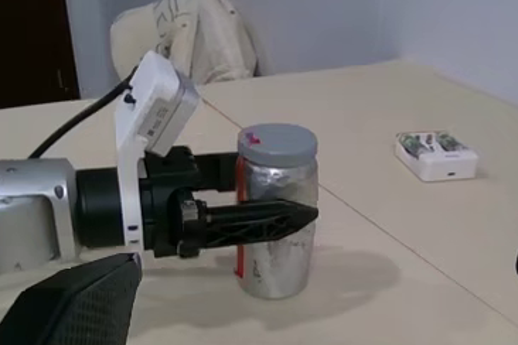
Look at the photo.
Measured across, the grey lid comes to 4.7 cm.
